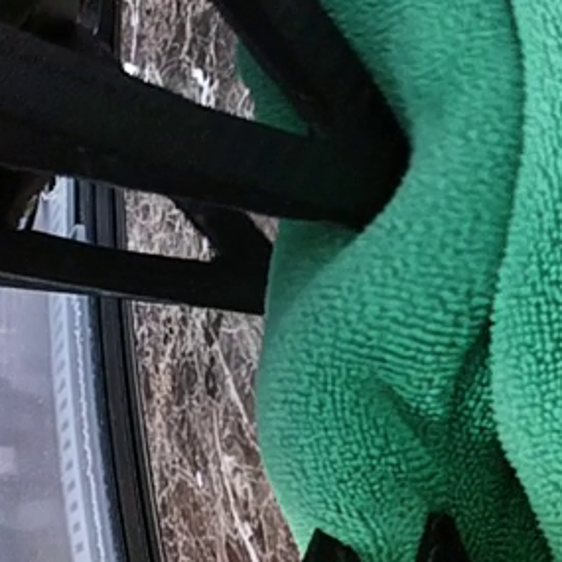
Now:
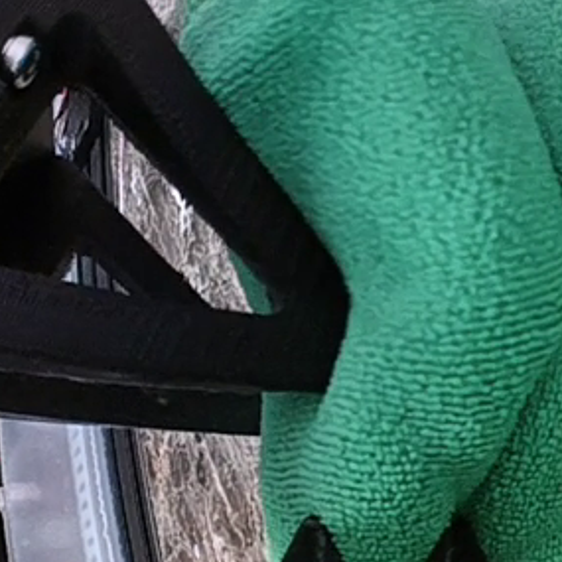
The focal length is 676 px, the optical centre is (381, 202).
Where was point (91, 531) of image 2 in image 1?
[73, 472]
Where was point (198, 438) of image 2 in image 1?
[209, 338]
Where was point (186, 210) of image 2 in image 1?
[210, 88]
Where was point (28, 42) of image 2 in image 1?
moved
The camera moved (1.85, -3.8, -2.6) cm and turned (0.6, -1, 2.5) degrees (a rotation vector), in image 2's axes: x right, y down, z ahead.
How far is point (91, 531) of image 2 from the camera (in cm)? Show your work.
In image 1: (73, 472)
Lens distortion: too large to triangulate
Estimated depth ≈ 32.5 cm
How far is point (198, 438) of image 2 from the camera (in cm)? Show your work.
In image 1: (209, 338)
Lens distortion: too large to triangulate
Estimated depth ≈ 23.1 cm
